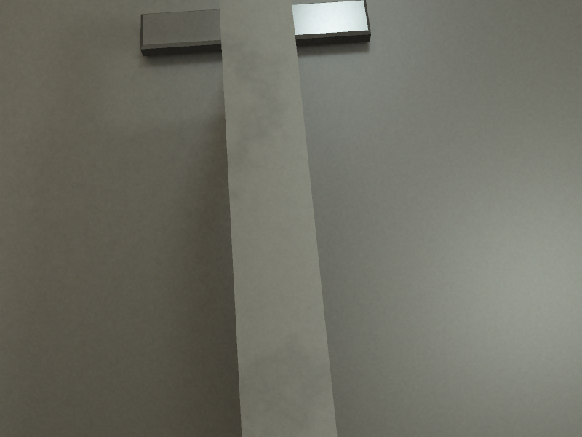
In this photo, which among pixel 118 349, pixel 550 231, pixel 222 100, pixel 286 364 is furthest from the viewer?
pixel 222 100

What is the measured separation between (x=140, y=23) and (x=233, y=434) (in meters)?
0.282

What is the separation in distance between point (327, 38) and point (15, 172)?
0.228m

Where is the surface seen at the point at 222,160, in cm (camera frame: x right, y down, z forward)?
(-4.5, -3.8, 41.9)

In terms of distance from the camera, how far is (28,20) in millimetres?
460

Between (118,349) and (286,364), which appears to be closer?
(286,364)

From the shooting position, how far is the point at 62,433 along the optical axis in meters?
0.355

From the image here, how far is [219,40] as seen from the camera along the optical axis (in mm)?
440

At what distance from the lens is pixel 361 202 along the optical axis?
1.339 ft

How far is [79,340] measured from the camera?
0.374m

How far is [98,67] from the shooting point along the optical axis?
0.446 m

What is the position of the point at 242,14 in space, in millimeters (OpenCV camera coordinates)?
(-19, -78, 246)

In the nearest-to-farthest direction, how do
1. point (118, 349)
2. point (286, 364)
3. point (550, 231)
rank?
point (286, 364), point (118, 349), point (550, 231)

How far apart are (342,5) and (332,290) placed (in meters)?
0.205

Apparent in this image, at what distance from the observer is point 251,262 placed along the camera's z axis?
20.9 centimetres

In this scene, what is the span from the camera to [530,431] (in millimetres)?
357

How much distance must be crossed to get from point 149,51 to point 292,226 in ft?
0.903

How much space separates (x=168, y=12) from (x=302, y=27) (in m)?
0.095

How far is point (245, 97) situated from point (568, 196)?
266mm

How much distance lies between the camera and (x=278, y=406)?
0.629 ft

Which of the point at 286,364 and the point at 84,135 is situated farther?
the point at 84,135

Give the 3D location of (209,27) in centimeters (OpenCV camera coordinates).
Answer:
(-5.6, -13.3, 44.4)

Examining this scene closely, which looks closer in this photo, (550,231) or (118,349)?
(118,349)
